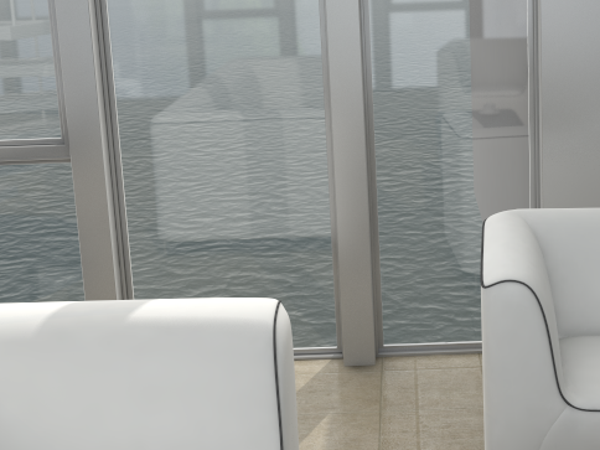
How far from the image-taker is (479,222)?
13.0 ft

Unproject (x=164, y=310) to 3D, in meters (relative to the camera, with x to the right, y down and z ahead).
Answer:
(-0.31, 0.19, 2.58)

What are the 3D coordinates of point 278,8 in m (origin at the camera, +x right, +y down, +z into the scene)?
(-0.08, -0.76, 3.83)

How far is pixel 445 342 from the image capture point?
4093 mm

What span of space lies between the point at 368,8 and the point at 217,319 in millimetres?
1644

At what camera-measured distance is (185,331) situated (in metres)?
2.52

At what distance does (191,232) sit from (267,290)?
349 mm

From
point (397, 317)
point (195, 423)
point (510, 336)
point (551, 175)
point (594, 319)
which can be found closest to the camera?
point (195, 423)

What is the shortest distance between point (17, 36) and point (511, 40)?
1.73 metres

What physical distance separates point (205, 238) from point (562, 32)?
4.85 feet

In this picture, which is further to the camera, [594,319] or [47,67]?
[47,67]

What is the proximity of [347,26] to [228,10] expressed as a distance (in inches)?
17.2

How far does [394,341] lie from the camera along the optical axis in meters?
4.11

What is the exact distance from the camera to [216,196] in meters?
4.02

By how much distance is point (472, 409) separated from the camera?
3.60m

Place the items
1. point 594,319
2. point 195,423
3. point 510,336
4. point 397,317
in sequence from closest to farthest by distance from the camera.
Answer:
point 195,423, point 510,336, point 594,319, point 397,317

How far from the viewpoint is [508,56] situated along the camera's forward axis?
3.80 metres

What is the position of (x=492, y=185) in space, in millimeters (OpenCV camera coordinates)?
(695, -142, 3924)

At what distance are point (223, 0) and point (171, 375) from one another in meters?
1.74

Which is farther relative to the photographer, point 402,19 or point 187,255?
point 187,255

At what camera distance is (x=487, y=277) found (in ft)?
8.90

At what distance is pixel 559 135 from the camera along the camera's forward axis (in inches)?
147

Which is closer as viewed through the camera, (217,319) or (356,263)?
(217,319)
